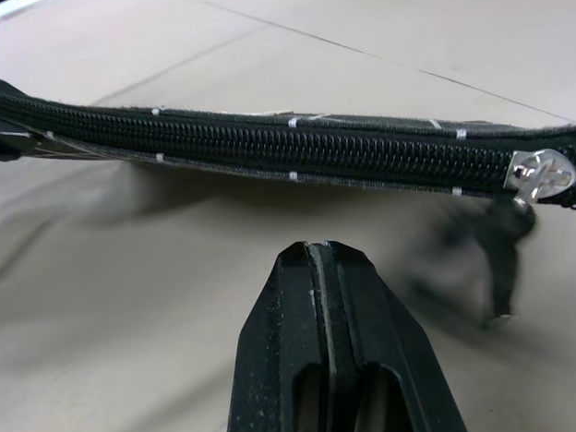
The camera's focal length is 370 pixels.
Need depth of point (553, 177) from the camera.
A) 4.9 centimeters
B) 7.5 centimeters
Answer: B) 7.5 centimeters
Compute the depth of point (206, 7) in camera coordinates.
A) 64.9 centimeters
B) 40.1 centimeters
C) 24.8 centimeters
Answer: B) 40.1 centimeters
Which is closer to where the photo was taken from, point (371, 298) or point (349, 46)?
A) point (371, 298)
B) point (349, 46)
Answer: A) point (371, 298)
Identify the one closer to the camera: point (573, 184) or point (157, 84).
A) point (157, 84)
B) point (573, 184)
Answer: B) point (573, 184)
